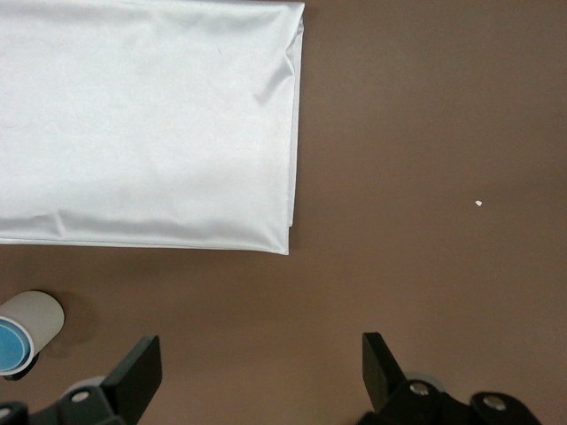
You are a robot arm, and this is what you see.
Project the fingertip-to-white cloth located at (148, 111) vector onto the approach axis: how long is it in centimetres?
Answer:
roughly 34.4 cm
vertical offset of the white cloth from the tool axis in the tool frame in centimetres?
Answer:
up 16.7 cm
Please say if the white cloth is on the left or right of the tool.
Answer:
left
